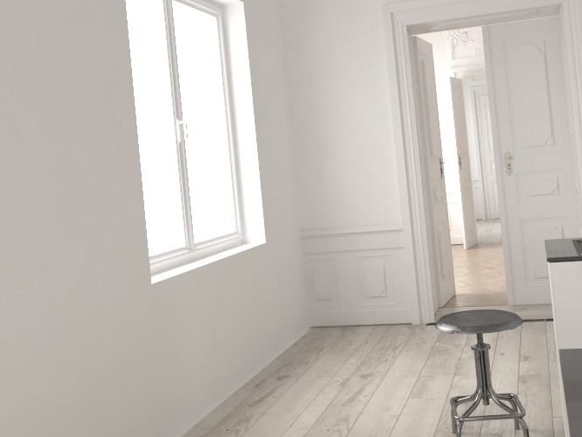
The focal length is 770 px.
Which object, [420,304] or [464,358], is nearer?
[464,358]

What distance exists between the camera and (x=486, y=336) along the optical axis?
18.4 ft

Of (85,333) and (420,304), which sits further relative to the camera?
(420,304)

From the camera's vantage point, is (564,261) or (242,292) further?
(242,292)

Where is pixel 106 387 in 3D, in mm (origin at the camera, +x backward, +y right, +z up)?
(-3555, -826, -755)

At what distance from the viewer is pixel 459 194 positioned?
417 inches

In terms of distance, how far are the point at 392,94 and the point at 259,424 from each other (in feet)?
9.84

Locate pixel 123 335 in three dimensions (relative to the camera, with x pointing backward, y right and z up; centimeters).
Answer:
(-372, -79, -55)

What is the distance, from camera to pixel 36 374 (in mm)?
3087

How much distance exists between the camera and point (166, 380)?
4094mm

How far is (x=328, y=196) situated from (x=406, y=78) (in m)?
1.17

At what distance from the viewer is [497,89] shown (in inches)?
254

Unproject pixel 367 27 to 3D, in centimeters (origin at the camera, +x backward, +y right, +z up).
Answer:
(-618, 62, 156)

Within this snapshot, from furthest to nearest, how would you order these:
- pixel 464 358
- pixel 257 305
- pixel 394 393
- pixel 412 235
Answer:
pixel 412 235
pixel 257 305
pixel 464 358
pixel 394 393

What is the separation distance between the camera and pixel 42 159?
10.5ft

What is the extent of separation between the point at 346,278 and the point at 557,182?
195 cm

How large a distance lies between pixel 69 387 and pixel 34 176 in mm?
891

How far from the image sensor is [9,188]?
9.78 feet

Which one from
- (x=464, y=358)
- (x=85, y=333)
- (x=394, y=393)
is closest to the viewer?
(x=85, y=333)

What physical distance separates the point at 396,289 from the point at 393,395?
75.0 inches

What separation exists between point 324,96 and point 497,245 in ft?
17.4

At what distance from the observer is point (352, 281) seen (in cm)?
640

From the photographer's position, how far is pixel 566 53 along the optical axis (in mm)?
5728
